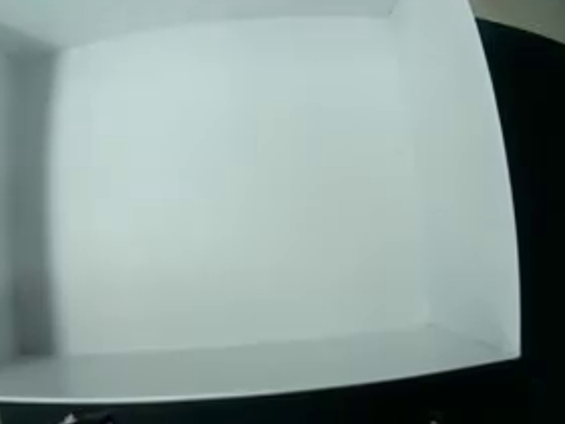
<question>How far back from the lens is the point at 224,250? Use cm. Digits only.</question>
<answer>33.8</answer>
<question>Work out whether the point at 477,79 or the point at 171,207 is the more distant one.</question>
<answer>point at 171,207</answer>
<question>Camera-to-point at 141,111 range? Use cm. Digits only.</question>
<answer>35.1</answer>
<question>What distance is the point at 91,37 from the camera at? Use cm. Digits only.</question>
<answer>35.0</answer>
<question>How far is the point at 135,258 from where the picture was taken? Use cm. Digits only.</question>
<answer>33.4</answer>
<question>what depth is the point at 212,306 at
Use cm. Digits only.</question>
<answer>33.2</answer>
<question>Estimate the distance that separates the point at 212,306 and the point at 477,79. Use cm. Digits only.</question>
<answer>25.6</answer>
